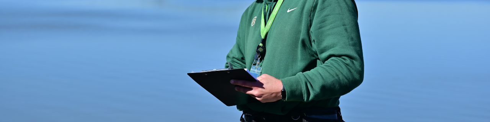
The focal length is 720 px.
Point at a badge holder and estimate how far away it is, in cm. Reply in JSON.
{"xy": [257, 59], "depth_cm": 252.2}
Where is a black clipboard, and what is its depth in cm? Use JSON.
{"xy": [224, 85], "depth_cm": 226.6}
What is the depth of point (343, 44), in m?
2.182
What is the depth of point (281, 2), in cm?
251.7
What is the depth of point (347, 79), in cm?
216.1
